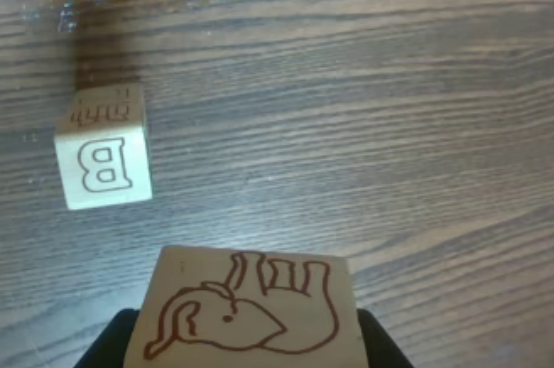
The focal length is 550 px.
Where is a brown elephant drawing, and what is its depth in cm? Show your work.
Pixel: (264, 309)
Edges: (164, 306), (331, 300)
Size in the image = √((331 − 164)² + (306 − 300)²) = 167 px
True size ≈ 2.5 cm
Distance = focal length × true size / size in the image = 550 × 2.5 / 167 = 8.2 cm
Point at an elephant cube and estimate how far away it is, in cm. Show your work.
Pixel: (245, 365)
Edges: (129, 348), (363, 348)
Size in the image = 363 − 129 = 234 px
True size ≈ 3.2 cm
Distance = focal length × true size / size in the image = 550 × 3.2 / 234 = 7.5 cm
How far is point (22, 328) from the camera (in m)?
0.276
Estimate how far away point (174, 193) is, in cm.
26.4
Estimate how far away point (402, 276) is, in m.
0.303
